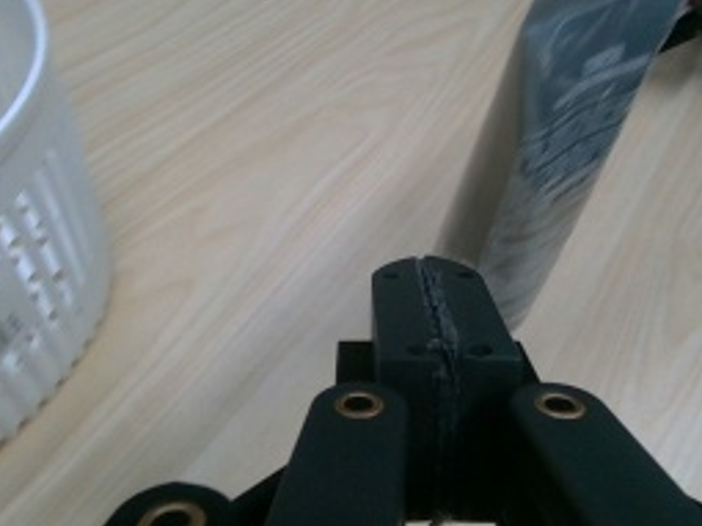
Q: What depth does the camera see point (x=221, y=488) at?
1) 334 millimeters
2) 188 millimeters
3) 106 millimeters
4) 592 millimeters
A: 2) 188 millimeters
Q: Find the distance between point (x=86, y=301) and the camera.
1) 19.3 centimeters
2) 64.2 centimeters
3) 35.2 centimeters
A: 1) 19.3 centimeters
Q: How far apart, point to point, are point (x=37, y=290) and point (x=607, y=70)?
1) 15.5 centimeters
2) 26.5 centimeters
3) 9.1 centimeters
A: 1) 15.5 centimeters
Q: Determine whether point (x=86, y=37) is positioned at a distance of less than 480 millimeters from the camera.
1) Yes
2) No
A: 1) Yes
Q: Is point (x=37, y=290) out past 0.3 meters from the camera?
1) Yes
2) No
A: 2) No
